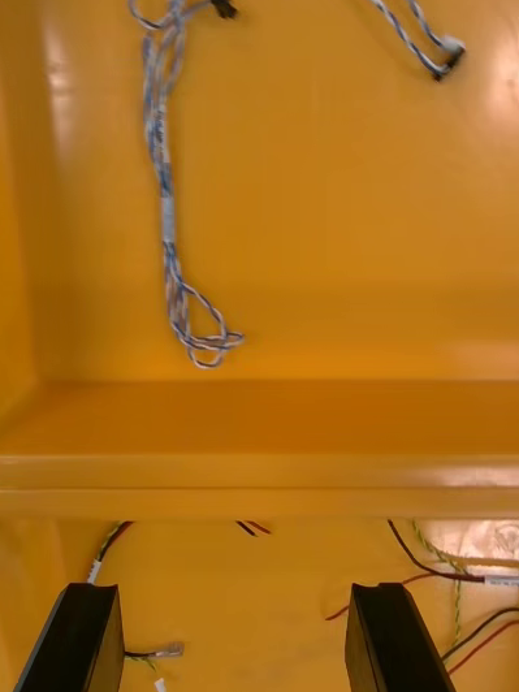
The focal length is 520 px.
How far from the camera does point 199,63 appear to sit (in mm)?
210

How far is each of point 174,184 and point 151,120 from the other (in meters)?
0.027

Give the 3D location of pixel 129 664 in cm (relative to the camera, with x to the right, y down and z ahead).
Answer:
(-8.2, 20.0, 31.5)

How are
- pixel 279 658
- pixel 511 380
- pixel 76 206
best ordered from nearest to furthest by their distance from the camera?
pixel 76 206, pixel 511 380, pixel 279 658

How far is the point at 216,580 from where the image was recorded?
296mm

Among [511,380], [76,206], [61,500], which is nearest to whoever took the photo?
[61,500]

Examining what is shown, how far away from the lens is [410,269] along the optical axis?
240 millimetres

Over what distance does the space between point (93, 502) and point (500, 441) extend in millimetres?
167

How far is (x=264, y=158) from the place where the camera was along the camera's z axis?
0.730 ft

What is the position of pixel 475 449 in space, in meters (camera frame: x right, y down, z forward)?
(0.085, 0.041, 0.206)

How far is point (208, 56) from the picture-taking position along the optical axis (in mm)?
209

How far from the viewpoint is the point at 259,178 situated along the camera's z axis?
0.738 feet

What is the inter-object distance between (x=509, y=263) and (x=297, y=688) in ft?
0.933

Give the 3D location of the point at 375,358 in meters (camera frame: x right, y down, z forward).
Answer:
(0.056, 0.006, 0.254)

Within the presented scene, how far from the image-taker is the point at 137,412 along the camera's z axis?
0.228 m

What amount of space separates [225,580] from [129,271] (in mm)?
186

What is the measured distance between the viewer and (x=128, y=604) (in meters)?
0.301

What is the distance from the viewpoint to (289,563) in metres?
0.293

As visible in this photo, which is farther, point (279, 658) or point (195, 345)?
point (279, 658)

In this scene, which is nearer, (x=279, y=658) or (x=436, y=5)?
(x=436, y=5)

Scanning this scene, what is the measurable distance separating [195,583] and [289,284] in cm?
18.4

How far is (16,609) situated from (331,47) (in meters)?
0.289
